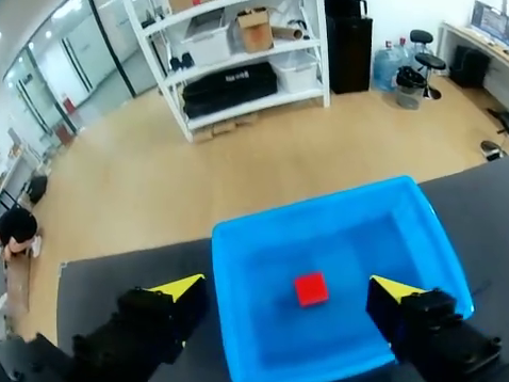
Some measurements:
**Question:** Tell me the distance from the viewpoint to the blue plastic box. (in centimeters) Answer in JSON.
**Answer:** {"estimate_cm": 26.5}

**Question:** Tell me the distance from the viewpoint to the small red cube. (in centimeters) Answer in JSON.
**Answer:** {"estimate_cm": 20.8}

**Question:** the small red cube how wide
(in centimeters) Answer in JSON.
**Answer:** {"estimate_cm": 2.9}

